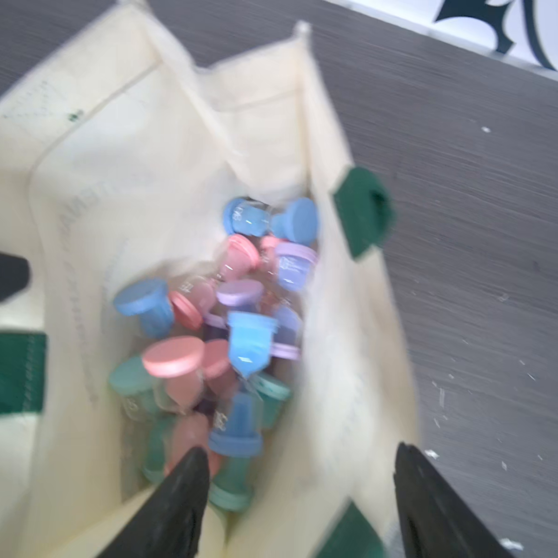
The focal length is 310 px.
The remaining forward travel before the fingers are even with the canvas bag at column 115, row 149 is 14.8 cm.
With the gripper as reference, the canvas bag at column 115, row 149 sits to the left.
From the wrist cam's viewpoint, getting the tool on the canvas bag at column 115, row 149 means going up.
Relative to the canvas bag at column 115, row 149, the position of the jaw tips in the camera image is lower.
